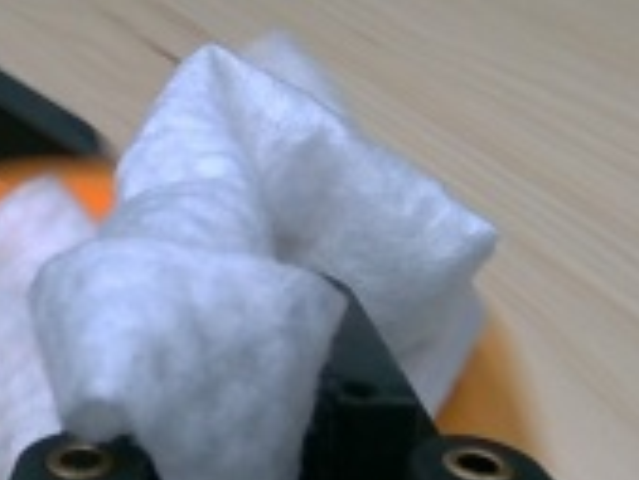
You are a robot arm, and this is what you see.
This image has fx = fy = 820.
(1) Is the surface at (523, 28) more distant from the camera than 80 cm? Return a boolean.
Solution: False
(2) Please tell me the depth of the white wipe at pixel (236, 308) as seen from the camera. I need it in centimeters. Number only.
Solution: 7.5
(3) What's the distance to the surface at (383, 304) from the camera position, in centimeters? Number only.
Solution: 10.1
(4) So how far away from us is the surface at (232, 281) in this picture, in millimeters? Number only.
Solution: 76
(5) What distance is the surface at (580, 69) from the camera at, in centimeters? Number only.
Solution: 37.9
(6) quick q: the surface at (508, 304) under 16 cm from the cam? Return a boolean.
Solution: False
